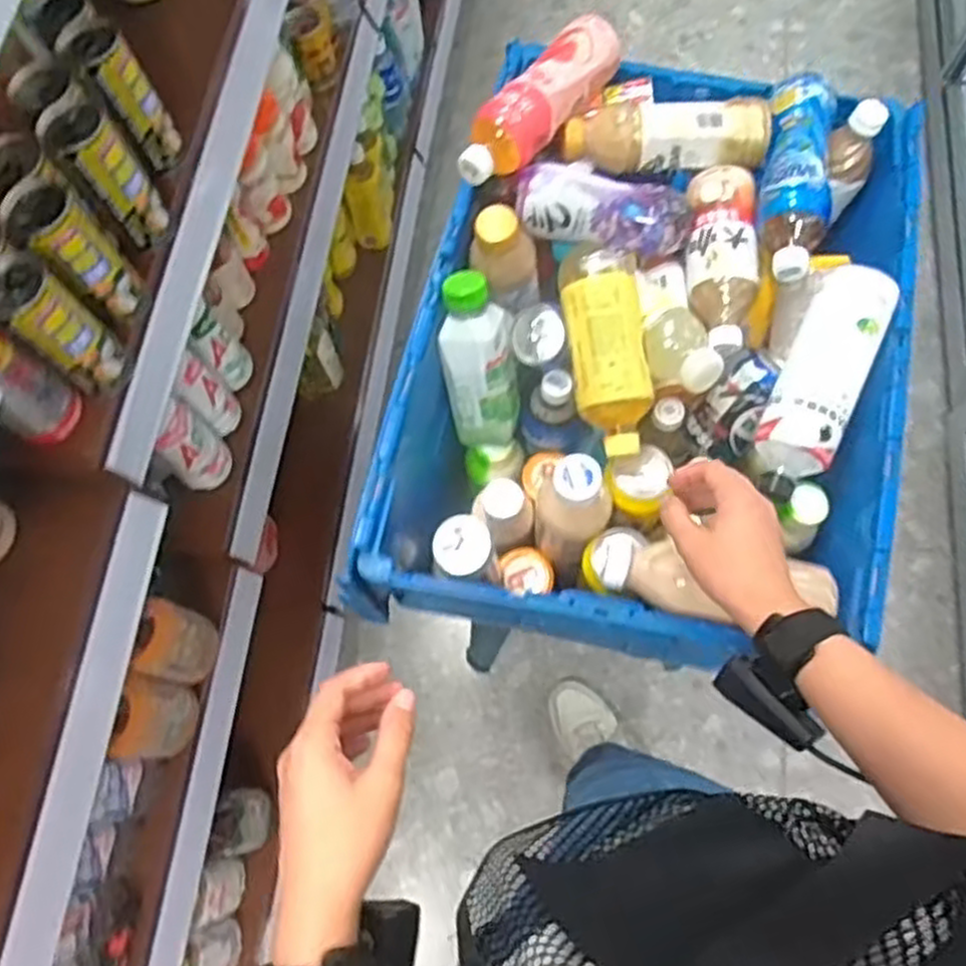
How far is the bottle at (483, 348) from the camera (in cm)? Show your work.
Opposite edges: (469, 269), (485, 446)
Real size ≈ 17.1 cm
Apparent size = √((485 − 469)² + (446 − 269)²) = 178 px
Focal length ≈ 780 px
Depth = focal length × real size ÷ apparent size = 780 × 17.1 ÷ 178 = 74.9 cm
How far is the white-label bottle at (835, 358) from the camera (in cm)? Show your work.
Opposite edges: (869, 266), (784, 473)
Real size ≈ 19.7 cm
Apparent size = √((869 − 784)² + (473 − 266)²) = 224 px
Depth = focal length × real size ÷ apparent size = 780 × 19.7 ÷ 224 = 68.6 cm
